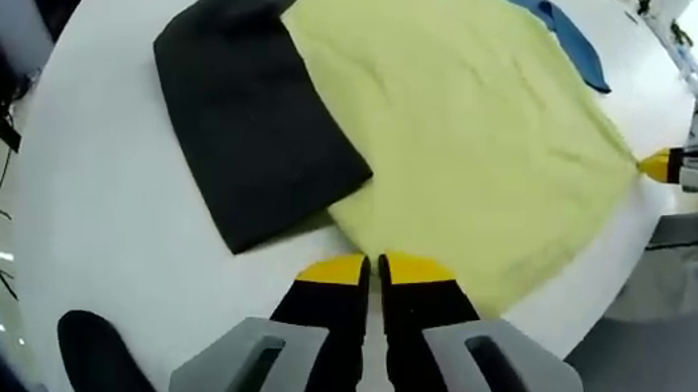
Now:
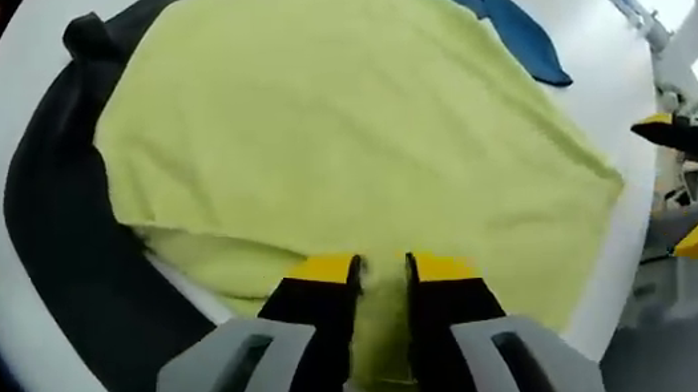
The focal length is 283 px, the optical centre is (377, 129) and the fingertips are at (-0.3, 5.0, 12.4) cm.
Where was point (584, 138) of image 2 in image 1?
[615, 130]
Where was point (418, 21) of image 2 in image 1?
[505, 23]
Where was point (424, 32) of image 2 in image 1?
[509, 32]
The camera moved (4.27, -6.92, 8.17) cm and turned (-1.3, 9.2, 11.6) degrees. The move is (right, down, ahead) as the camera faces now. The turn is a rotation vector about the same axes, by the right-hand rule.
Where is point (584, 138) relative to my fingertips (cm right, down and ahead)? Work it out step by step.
Match in image 1: (615, 130)
Lens distortion: too large to triangulate
Depth by eye ≈ 22.6 cm
Right of the camera ≈ 20.6 cm
Down from the camera ≈ 1.0 cm
Offset = (right, down, depth) − fingertips = (20.6, 1.0, 22.6) − (-0.3, 5.0, 12.4) = (20.9, -4.0, 10.2) cm
If I closed now, would that point be between the fingertips? no
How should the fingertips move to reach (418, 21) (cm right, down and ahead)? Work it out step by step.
Match in image 1: (505, 23)
Lens distortion: too large to triangulate
Depth by eye ≈ 24.8 cm
Right of the camera ≈ 3.8 cm
Down from the camera ≈ -10.0 cm
Offset = (right, down, depth) − fingertips = (3.8, -10.0, 24.8) − (-0.3, 5.0, 12.4) = (4.1, -15.0, 12.4) cm
If I closed now, would that point be between the fingertips? no
